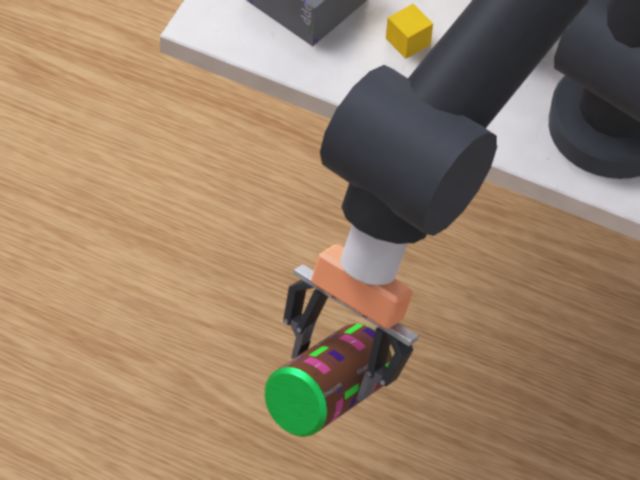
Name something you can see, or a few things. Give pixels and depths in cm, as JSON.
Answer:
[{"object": "block", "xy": [409, 30], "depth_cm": 242.2}]

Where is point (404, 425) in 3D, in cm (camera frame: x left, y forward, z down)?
(-11.0, 301.9, 24.0)

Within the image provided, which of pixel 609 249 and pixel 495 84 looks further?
pixel 609 249

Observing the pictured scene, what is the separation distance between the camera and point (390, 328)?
80.42 inches

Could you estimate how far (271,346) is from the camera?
3081 millimetres

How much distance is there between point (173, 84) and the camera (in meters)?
3.334

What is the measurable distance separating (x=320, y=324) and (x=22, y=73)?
598 mm

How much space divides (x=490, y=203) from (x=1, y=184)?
67.7 centimetres

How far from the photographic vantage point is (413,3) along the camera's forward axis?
244.4cm

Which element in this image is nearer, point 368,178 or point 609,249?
point 368,178

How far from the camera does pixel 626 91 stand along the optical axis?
2264 millimetres

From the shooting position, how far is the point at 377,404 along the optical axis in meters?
3.036

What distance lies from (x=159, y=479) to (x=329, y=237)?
0.442m

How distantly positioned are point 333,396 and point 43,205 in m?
1.225

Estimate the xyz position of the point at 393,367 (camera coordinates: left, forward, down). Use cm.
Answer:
(-6.5, 205.0, 11.2)

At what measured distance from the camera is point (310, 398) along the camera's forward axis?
2.046m

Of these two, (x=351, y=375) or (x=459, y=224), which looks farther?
(x=459, y=224)

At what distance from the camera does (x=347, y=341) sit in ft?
6.910
